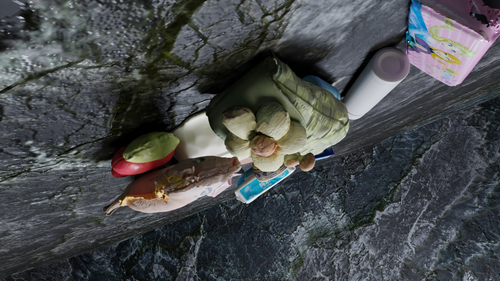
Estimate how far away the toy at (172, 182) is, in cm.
47.0
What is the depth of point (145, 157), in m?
0.480
